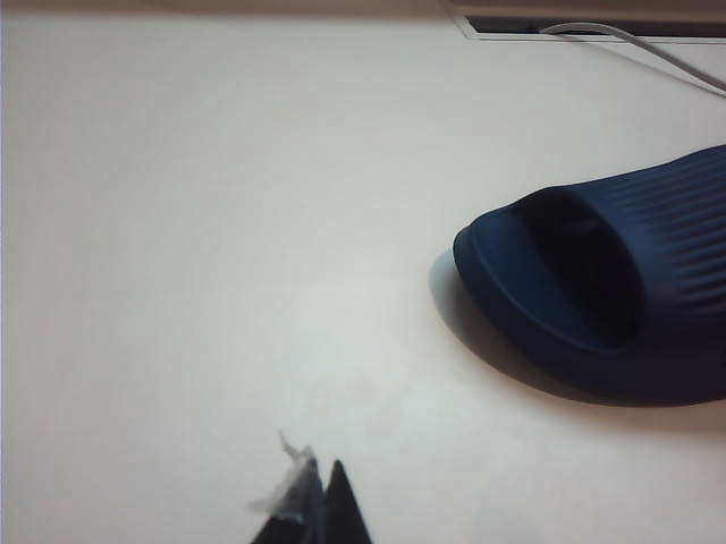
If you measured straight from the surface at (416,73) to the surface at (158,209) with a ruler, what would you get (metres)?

approx 0.265 metres

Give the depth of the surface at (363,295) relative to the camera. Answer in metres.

I'd say 0.253 metres.

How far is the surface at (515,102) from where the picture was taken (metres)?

Looks like 0.419 metres.

